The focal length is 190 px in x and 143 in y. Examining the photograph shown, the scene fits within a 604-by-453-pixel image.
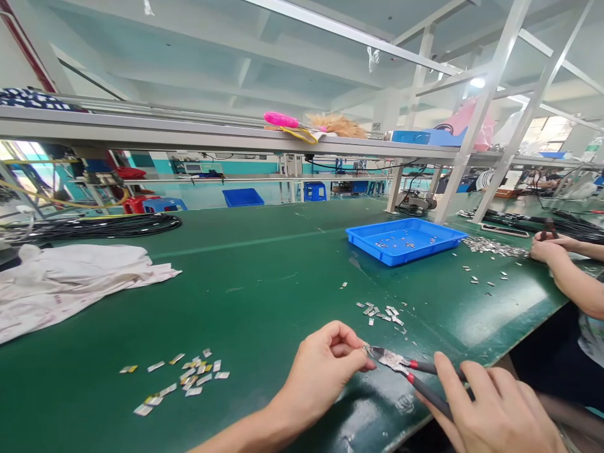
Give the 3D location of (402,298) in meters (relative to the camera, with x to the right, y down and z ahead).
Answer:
(0.223, 0.211, 0.395)

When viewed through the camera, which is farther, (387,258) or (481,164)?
(481,164)

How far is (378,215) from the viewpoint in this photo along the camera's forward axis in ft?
3.563

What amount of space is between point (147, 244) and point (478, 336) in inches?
37.05

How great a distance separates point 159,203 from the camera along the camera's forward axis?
261.2 centimetres

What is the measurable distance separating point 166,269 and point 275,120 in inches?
21.22

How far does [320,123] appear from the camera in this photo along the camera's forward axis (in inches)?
19.68

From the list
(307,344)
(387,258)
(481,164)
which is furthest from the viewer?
(481,164)

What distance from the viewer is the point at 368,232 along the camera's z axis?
68.8 cm

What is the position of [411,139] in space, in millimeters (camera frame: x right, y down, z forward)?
(372, -390, 597)

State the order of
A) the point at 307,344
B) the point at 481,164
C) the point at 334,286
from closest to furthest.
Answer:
the point at 307,344 < the point at 334,286 < the point at 481,164

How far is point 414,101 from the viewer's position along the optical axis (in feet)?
2.471

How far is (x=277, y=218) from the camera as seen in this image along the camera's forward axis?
0.987 meters

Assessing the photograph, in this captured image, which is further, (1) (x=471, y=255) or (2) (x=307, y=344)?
(1) (x=471, y=255)

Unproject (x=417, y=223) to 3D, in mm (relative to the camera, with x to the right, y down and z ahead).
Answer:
(511, -19, 777)

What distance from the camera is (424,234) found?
718 mm

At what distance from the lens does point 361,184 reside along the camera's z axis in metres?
4.868

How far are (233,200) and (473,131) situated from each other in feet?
9.918

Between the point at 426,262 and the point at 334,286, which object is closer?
the point at 334,286

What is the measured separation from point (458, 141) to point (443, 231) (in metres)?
0.452

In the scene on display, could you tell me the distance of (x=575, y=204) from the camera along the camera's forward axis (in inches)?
53.84

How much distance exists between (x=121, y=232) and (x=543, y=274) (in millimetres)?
1424

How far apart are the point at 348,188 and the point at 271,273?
16.027ft
